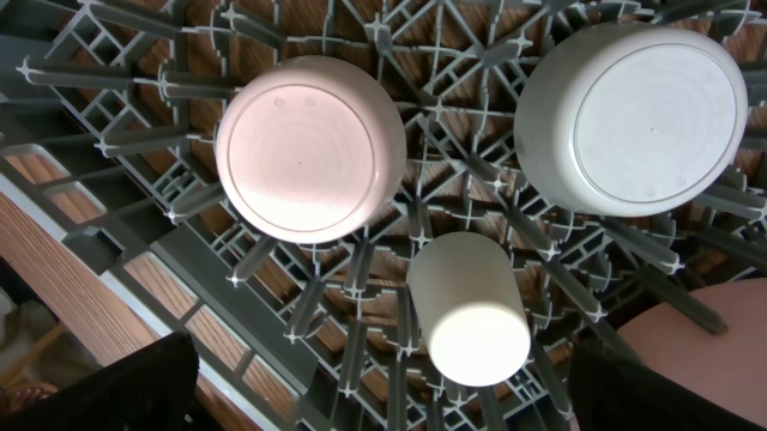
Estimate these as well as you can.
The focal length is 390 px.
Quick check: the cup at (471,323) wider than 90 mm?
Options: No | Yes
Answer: No
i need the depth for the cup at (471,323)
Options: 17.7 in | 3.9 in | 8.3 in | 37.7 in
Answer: 8.3 in
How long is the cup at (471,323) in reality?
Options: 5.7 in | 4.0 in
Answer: 4.0 in
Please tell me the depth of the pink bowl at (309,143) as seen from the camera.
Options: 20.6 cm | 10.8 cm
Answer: 20.6 cm
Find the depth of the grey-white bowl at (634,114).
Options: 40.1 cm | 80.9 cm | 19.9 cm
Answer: 19.9 cm
